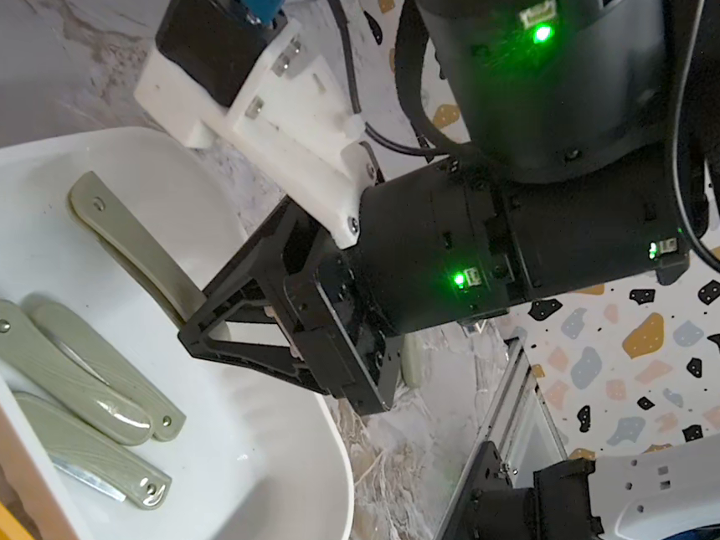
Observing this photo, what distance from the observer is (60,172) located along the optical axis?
0.267 m

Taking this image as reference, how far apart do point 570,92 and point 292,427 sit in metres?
0.260

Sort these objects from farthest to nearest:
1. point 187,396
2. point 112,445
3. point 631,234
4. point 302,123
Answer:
point 187,396 > point 112,445 > point 302,123 > point 631,234

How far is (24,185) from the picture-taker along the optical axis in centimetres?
25.4

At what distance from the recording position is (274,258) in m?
0.210

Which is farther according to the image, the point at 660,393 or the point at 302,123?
the point at 660,393

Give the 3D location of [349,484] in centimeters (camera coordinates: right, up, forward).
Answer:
(-0.7, -12.4, 33.0)

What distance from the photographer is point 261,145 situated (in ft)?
0.644

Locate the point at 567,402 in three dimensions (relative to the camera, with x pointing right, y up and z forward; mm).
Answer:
(293, -183, 812)

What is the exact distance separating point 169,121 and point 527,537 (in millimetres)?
479

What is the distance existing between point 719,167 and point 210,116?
5.86 inches

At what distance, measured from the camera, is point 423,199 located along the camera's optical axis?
8.15 inches

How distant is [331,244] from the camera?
20.7 centimetres

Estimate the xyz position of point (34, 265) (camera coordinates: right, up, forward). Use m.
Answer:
(-0.168, 0.001, 0.281)

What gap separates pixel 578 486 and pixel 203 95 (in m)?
0.464

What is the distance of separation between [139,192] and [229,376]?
11.7 cm

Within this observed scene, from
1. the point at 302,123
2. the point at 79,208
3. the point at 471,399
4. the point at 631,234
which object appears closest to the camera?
the point at 631,234

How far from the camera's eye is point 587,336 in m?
0.769

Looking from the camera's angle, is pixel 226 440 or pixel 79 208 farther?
pixel 226 440

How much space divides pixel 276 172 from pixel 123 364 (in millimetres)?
156

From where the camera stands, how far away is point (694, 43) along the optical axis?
0.137 m

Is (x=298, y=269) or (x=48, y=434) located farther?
(x=48, y=434)

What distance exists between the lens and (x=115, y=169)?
0.973ft
